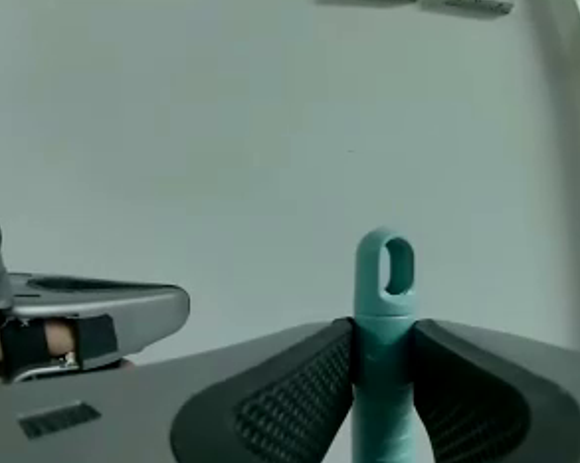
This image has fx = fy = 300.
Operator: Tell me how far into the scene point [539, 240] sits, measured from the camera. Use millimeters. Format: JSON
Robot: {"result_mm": 198}
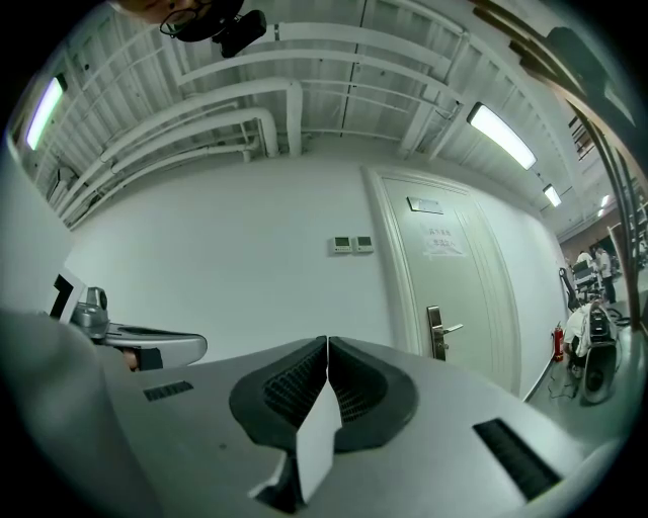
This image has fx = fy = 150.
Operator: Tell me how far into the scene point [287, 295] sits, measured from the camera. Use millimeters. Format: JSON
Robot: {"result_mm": 632}
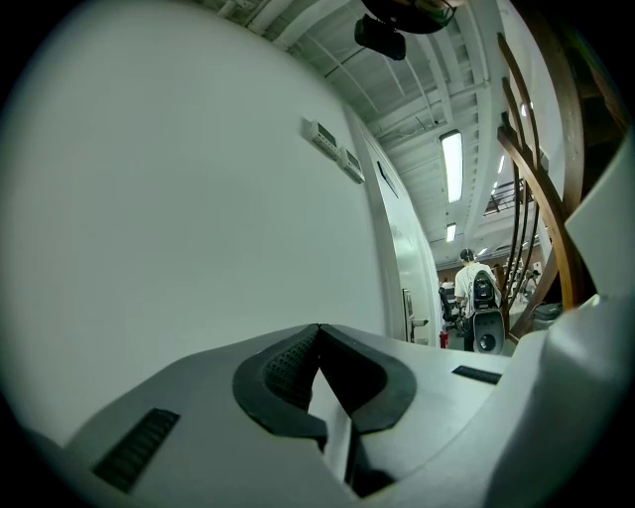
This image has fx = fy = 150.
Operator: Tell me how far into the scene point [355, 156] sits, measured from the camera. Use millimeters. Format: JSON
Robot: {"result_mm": 466}
